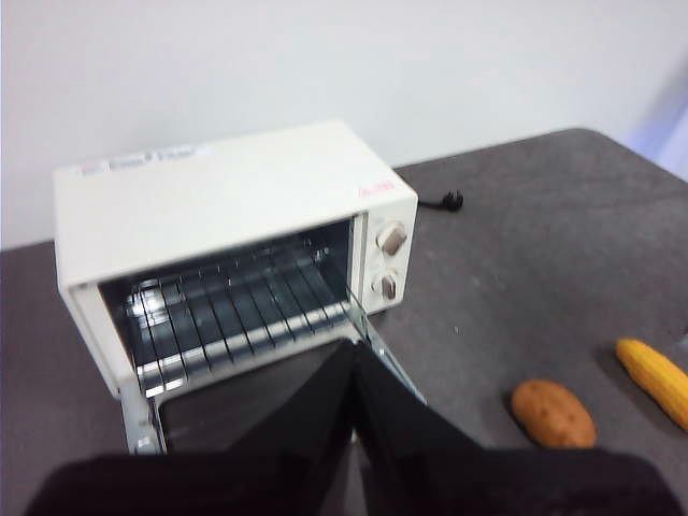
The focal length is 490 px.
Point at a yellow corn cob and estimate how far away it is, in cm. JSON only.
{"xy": [653, 371], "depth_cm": 57.5}
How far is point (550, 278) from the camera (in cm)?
74.3
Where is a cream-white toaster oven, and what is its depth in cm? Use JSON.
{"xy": [166, 303], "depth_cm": 62.0}
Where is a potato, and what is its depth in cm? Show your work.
Position in the image: (555, 418)
Edge pixels: (530, 436), (578, 397)
Size in pixels = √((578 − 530)² + (436 − 397)²) = 62 px
Physical size ≈ 6.5 cm
Distance from the camera = focal length × physical size ÷ size in pixels = 490 × 6.5 ÷ 62 = 51.4 cm
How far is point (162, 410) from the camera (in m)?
0.555
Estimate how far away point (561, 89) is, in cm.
105.1
